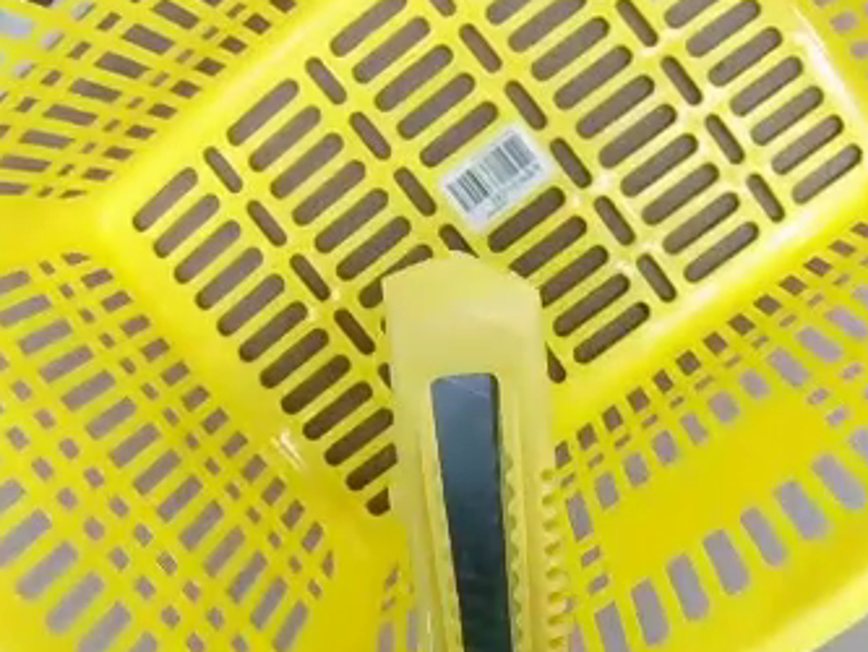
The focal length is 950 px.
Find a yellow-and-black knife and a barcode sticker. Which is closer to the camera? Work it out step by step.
Yellow-and-black knife: at (475, 499), depth ≈ 12.7 cm
Barcode sticker: at (506, 168), depth ≈ 34.5 cm
Compare the depths: 12.7 < 34.5
Closer to the camera: yellow-and-black knife
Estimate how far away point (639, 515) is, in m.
0.283
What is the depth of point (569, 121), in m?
0.339
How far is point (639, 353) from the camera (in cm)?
36.4
